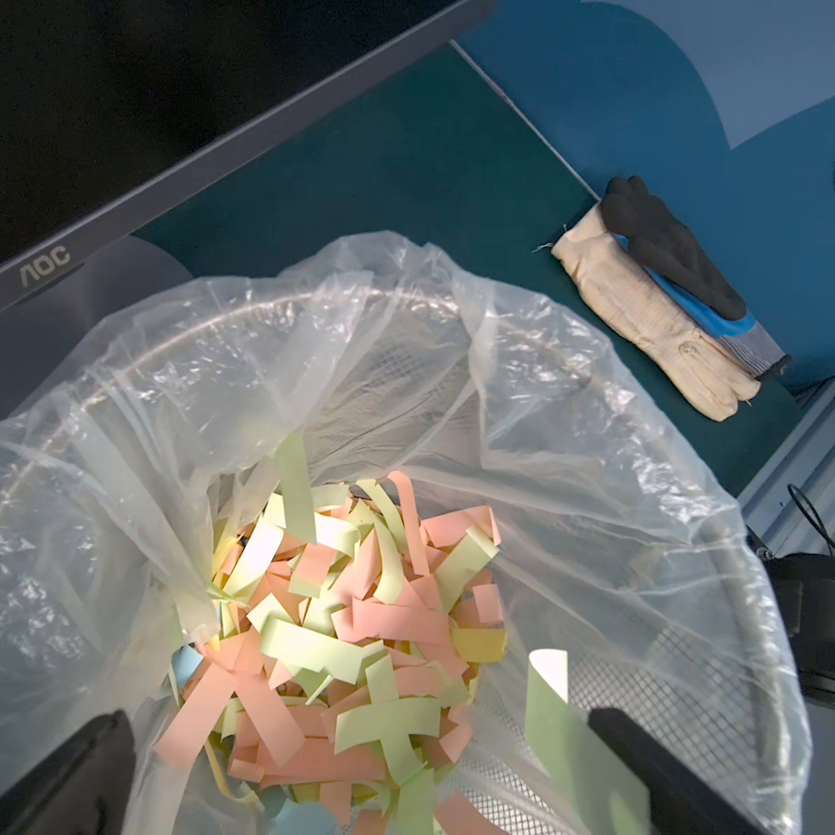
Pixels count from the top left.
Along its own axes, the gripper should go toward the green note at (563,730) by 4 centimeters right and 1 centimeter down.
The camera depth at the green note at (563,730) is 10 centimeters.
